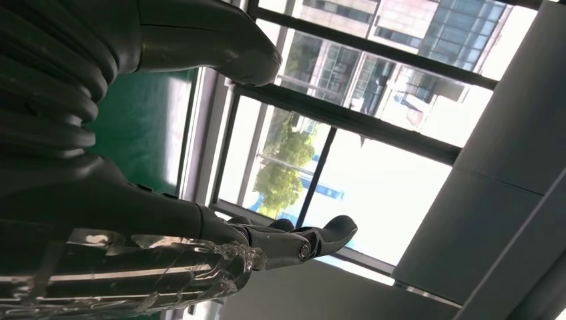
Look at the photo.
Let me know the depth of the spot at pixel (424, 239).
about 2927 millimetres

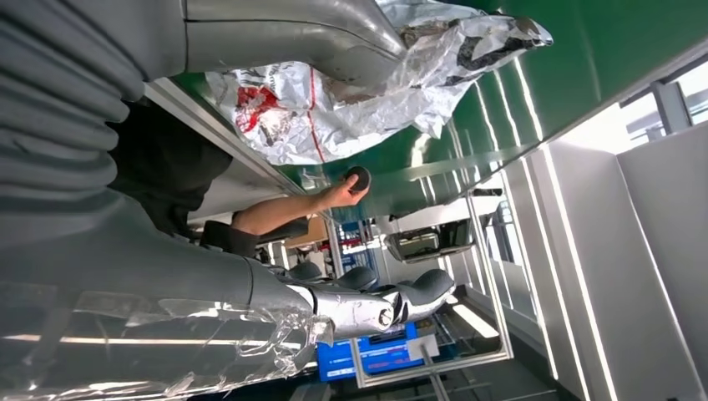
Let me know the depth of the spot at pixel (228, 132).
about 571 millimetres

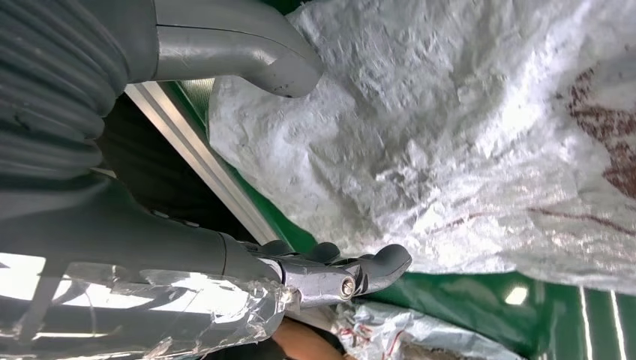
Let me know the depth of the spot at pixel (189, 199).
about 892 millimetres

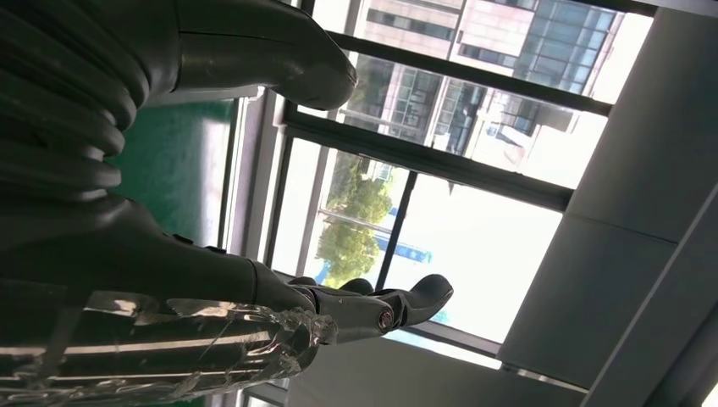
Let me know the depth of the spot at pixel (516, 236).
about 2918 millimetres

